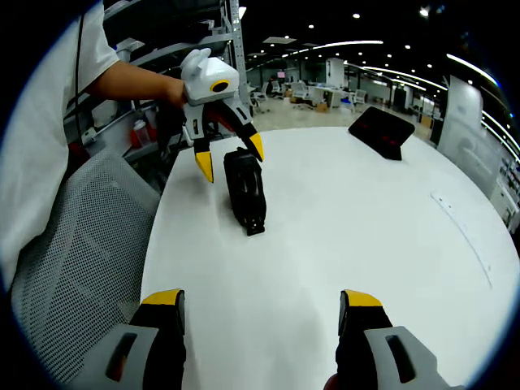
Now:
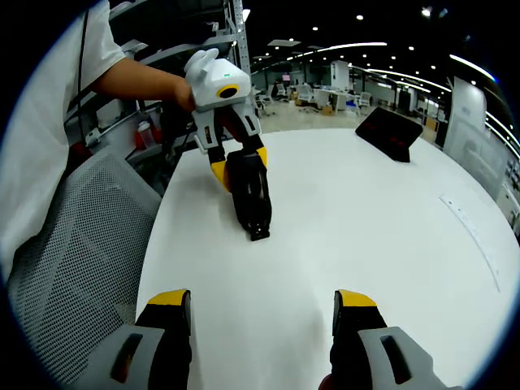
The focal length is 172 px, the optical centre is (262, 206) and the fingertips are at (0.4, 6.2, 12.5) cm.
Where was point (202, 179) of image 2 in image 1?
[200, 178]
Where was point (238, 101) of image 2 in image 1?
[229, 96]
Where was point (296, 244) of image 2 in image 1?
[290, 240]
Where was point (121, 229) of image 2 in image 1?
[121, 227]
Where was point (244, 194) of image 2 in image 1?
[241, 193]
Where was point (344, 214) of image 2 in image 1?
[336, 211]
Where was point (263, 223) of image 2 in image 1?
[258, 219]
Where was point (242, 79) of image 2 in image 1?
[233, 74]
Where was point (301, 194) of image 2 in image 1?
[294, 192]
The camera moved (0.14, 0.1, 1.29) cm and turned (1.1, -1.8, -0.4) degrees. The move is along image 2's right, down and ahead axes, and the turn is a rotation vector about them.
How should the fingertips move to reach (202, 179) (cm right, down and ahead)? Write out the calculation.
Same point in image 1: (200, 178)
Lens distortion: small
With the camera's turn undone = (200, 178) rotated by (-1.1, 1.8, 0.4) degrees = (206, 181)
Shift in x = 206 - 202 = 4 px, too small to triangulate
Depth ≈ 33.3 cm
Right of the camera ≈ -12.2 cm
Down from the camera ≈ -5.6 cm
Offset = (right, down, depth) - fingertips = (-12.2, -5.6, 33.3) - (0.4, 6.2, 12.5) = (-12.6, -11.8, 20.8) cm
If I closed now, would that point be between the fingertips? no
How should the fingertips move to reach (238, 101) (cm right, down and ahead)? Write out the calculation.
Same point in image 1: (229, 96)
Lens distortion: too large to triangulate
Depth ≈ 21.2 cm
Right of the camera ≈ -3.4 cm
Down from the camera ≈ -15.0 cm
Offset = (right, down, depth) - fingertips = (-3.4, -15.0, 21.2) - (0.4, 6.2, 12.5) = (-3.8, -21.2, 8.7) cm
If I closed now, would that point be between the fingertips? no
